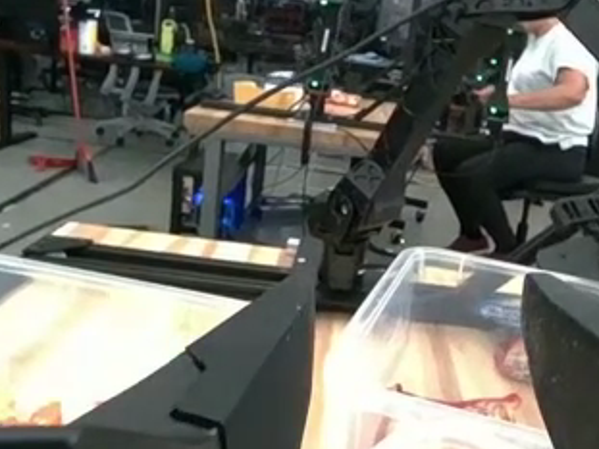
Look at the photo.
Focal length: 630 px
Q: How far would I have to move to get from point (468, 51) to point (596, 247) in a straight line? Use millimeters.
A: 232
Q: Find the distance between point (2, 295) and point (534, 178). Use millimeters.
A: 2440
Q: Compare the depth of point (468, 51) and point (534, 178). Which is farther?
A: point (534, 178)
Q: Is the separation between point (14, 290) and the camera under 300 mm? (yes/no)
A: No.
Q: How far does point (289, 268) lie from the point of view of this shot? Use millimeters.
A: 846
Q: Under 160 mm from the camera, point (189, 363)? (yes/no)
A: Yes.
